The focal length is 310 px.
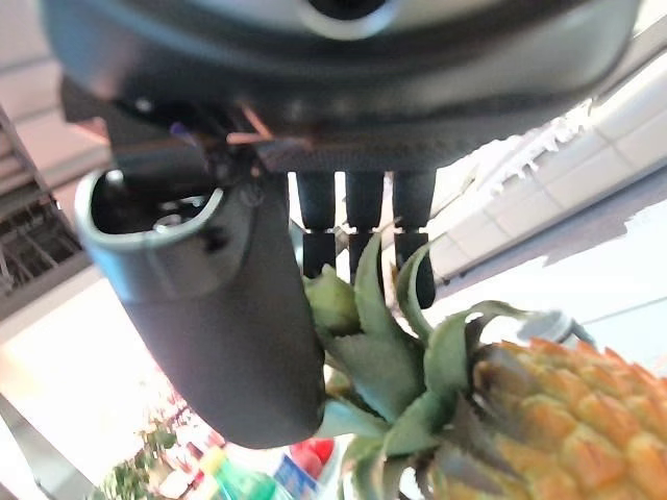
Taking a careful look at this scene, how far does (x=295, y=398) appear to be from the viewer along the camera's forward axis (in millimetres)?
79

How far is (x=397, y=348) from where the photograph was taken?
0.09m

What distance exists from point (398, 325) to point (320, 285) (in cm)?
2.7

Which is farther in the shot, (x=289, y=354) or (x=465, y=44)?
(x=289, y=354)

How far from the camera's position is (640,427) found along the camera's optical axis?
71 mm

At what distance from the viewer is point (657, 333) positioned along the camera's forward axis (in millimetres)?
283

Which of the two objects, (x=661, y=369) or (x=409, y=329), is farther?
(x=661, y=369)

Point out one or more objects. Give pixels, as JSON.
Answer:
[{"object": "pineapple", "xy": [501, 416]}]

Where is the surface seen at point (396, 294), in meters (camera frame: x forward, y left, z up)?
(0.102, -0.021, -0.011)

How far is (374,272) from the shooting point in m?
0.10

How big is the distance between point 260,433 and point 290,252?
0.05 m

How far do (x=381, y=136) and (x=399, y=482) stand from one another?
0.09 meters

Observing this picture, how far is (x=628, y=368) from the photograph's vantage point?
8.5 cm

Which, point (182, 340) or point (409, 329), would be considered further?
point (409, 329)

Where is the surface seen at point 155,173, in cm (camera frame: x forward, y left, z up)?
(5.3, 2.9, 1.5)

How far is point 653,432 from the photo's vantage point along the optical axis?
70 mm

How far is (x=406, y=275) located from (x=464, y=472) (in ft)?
0.18

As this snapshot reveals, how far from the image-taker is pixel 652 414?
0.07 metres
